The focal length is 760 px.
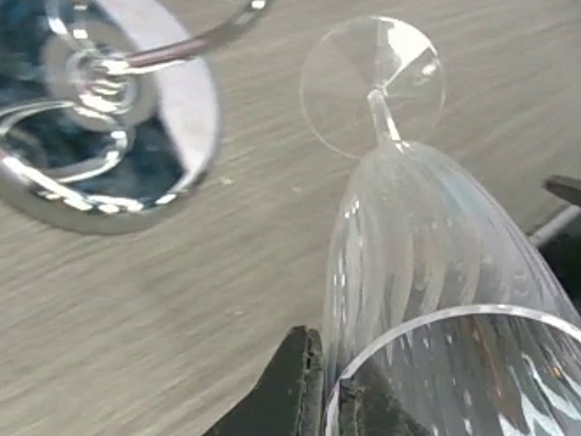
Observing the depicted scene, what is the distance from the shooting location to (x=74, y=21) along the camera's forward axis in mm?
403

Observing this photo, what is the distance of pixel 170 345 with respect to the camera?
396mm

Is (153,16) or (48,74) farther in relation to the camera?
(153,16)

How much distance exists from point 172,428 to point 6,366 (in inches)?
3.37

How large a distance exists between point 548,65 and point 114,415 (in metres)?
0.522

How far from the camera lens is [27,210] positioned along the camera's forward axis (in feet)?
1.230

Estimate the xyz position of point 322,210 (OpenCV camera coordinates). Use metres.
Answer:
(0.022, -0.004, 0.483)

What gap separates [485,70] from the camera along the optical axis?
2.084ft

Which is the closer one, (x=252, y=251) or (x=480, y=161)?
(x=252, y=251)

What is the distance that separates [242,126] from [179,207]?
0.244 feet

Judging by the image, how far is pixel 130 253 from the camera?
15.77 inches

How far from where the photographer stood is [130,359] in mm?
381

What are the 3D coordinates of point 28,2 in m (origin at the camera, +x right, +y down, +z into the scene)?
(-0.128, -0.105, 0.392)

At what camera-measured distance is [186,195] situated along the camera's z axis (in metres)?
0.413

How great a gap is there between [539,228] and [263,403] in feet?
1.797

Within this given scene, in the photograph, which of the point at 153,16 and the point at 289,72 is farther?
the point at 289,72

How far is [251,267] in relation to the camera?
0.439 metres
